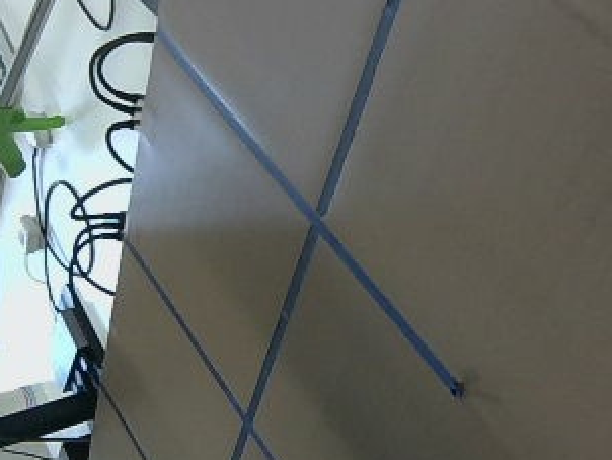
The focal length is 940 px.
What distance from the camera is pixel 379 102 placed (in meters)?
0.565

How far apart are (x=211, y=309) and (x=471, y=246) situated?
1.103ft

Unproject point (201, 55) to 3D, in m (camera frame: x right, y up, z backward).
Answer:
(-0.080, 0.134, -0.721)

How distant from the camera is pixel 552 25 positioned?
0.448 metres

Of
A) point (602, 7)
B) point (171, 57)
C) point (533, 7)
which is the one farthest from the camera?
point (171, 57)

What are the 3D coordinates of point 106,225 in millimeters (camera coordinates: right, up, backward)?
(-217, 4, -1024)

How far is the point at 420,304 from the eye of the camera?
0.580m

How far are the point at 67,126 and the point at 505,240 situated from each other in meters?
0.787

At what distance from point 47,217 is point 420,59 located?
898mm

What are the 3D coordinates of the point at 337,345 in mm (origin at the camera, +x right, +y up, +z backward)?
(22, -81, -665)

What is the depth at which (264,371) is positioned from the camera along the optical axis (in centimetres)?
76.1

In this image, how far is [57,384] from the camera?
141.4cm

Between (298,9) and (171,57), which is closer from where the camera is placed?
(298,9)

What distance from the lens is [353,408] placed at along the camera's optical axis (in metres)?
0.667

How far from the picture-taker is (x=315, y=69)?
610 millimetres

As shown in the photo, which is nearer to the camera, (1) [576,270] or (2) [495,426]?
(1) [576,270]

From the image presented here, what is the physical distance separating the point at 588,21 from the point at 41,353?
1199 millimetres

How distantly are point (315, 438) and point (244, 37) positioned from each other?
0.306 metres

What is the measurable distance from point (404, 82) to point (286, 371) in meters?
0.281

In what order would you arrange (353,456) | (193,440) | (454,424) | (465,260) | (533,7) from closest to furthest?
1. (533,7)
2. (465,260)
3. (454,424)
4. (353,456)
5. (193,440)

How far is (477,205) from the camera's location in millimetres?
518

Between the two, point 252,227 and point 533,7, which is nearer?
point 533,7

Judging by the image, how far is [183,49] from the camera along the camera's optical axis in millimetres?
743
